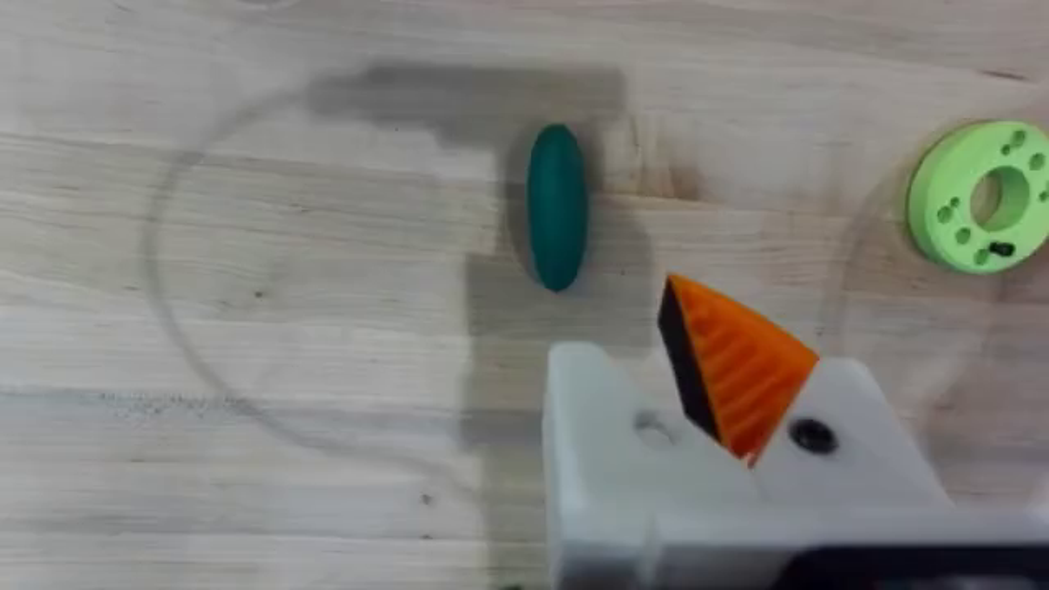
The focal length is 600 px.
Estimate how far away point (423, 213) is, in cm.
34.3
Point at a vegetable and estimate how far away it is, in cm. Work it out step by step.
Location: (558, 207)
Edge pixels: (557, 123), (557, 290)
Span in the image = 290 - 123 = 167 px
True span ≈ 8.9 cm
Depth = focal length · true span / span in the image = 600 · 8.9 / 167 = 32.0 cm
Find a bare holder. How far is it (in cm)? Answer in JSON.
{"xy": [931, 200], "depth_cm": 35.8}
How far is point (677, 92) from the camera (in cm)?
35.0
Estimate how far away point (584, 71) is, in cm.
34.3
